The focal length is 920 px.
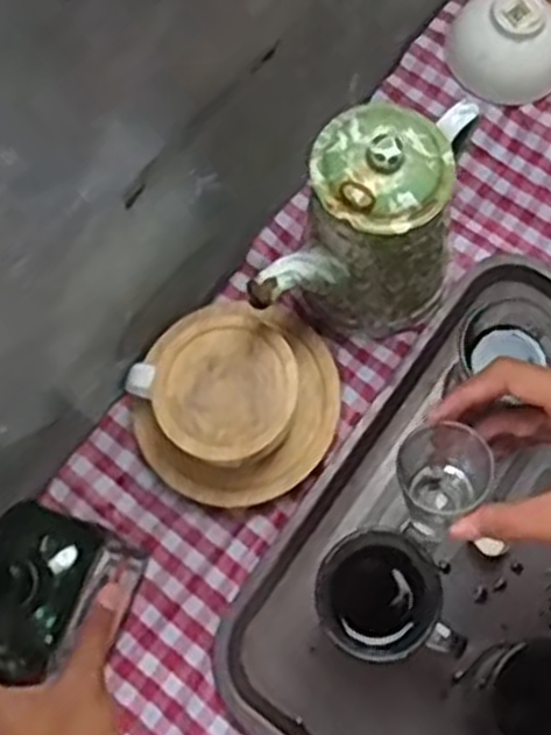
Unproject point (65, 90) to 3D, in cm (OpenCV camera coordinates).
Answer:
(-10.0, -13.4, 44.1)

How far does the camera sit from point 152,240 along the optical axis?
2.085 ft

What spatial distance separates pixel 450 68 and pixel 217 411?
0.384 meters

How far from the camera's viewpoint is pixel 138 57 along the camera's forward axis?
46.6cm

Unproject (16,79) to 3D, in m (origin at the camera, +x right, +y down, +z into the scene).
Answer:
(-0.114, -0.128, 0.407)

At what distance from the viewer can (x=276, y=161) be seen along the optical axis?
2.349ft

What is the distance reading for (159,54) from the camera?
1.565ft

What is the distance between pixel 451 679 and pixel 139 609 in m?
0.233

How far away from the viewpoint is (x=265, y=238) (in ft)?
2.562

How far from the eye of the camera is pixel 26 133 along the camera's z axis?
17.25 inches

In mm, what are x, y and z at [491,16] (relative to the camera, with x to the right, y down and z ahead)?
(183, -299, 737)

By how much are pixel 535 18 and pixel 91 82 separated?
45.1 cm

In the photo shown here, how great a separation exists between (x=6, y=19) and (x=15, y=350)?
0.244m

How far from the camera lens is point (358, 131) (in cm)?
59.1

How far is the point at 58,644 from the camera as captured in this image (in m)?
0.574

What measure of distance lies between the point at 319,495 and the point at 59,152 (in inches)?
14.25

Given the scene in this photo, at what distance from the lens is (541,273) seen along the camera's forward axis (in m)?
0.763

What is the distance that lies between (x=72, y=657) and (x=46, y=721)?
0.118 ft
